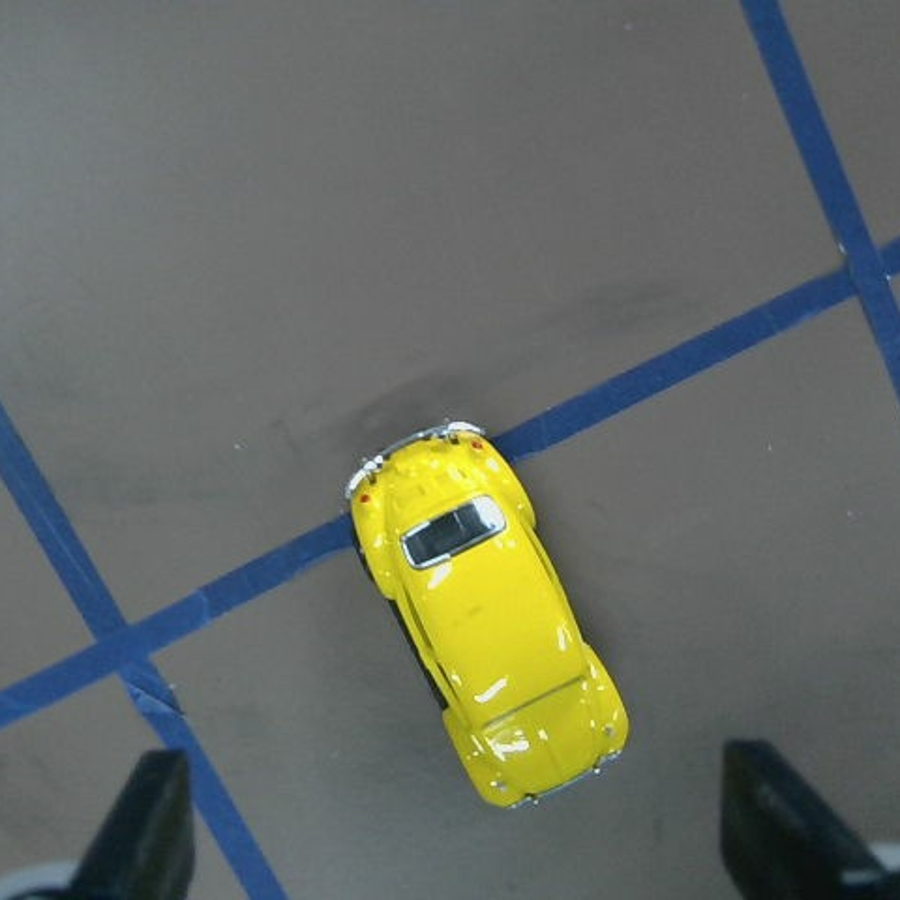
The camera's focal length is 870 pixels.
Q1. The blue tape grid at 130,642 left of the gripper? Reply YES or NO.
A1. YES

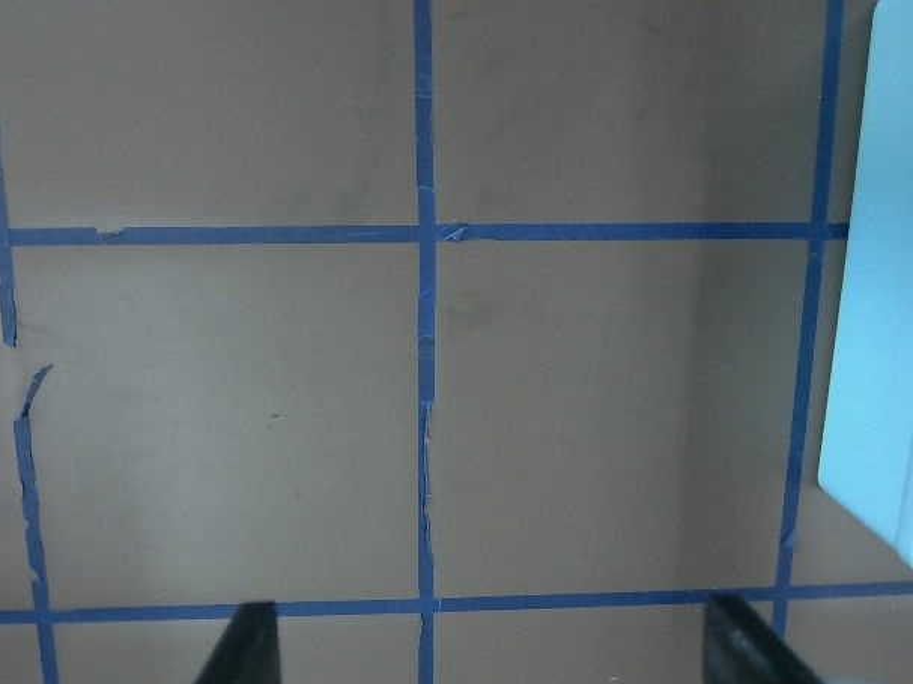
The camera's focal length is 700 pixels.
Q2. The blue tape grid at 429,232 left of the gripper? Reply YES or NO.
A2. YES

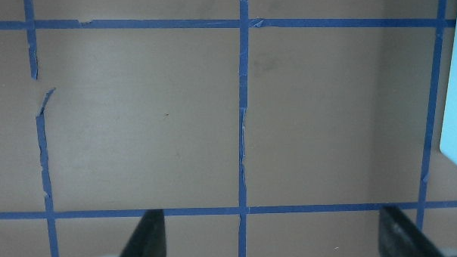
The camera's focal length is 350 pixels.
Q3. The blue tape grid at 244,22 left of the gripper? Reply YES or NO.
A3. YES

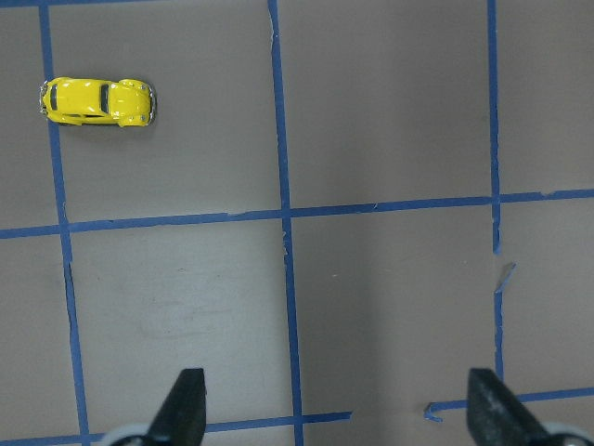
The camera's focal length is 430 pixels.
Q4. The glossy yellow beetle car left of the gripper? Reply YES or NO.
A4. YES

